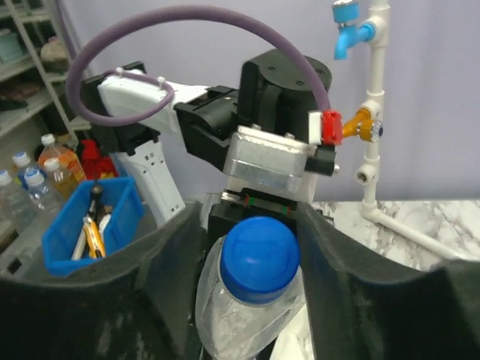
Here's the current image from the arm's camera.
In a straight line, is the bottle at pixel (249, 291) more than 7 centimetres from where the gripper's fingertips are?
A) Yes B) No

B

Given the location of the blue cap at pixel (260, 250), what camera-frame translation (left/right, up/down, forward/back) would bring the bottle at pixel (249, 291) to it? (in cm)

0.4 centimetres to the right; 1.3 centimetres up; 0.6 centimetres forward

